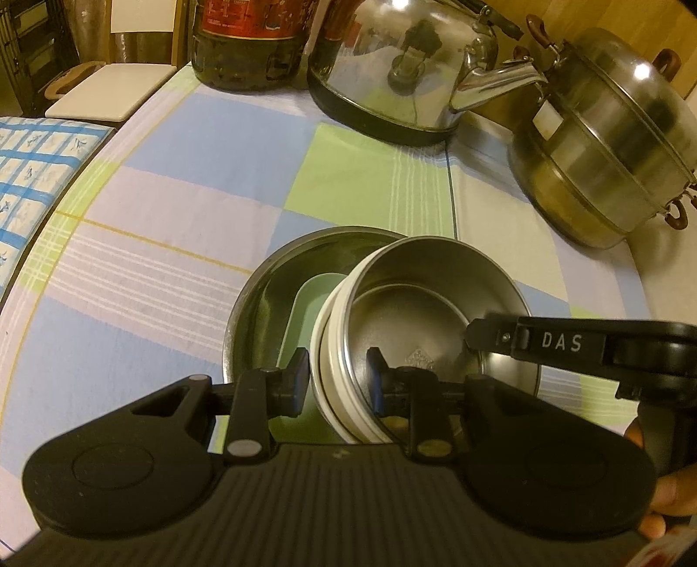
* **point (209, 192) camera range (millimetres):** 271
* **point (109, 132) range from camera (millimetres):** 636
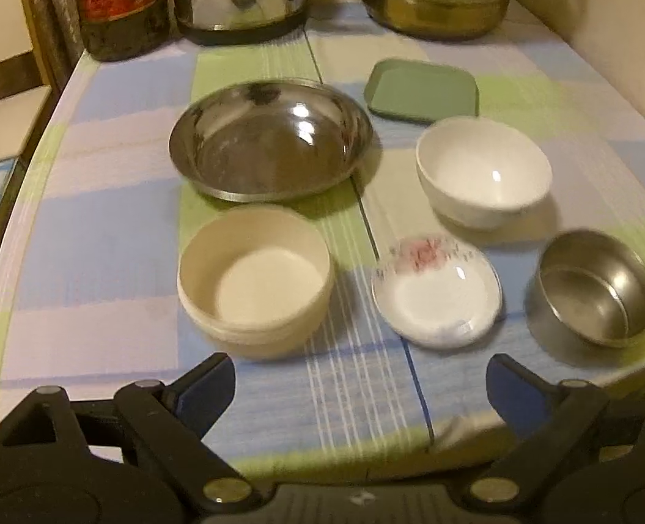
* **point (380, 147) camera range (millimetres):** 487
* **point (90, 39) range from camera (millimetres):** 608
